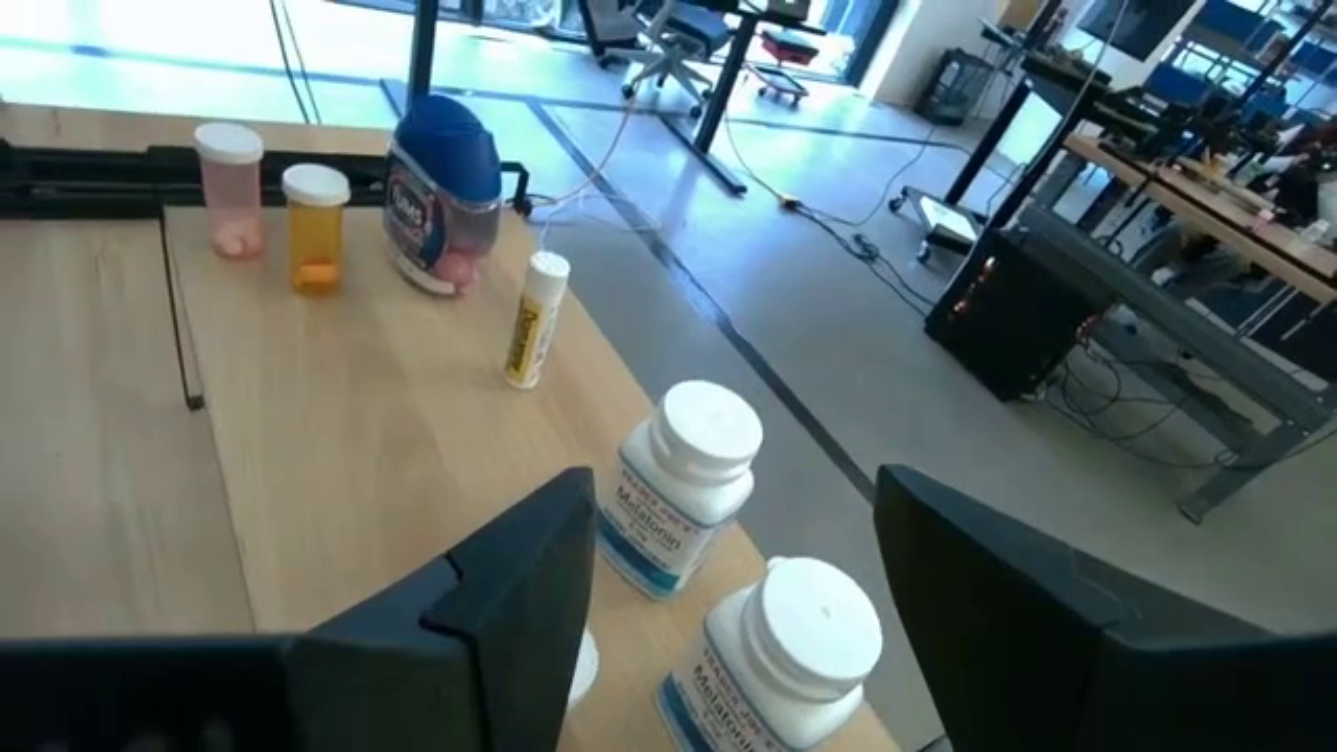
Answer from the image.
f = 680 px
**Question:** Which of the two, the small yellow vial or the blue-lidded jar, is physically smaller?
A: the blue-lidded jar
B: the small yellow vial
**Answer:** B: the small yellow vial

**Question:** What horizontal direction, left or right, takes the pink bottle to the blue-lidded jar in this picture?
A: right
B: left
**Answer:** A: right

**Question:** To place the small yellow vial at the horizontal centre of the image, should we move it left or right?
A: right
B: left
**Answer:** A: right

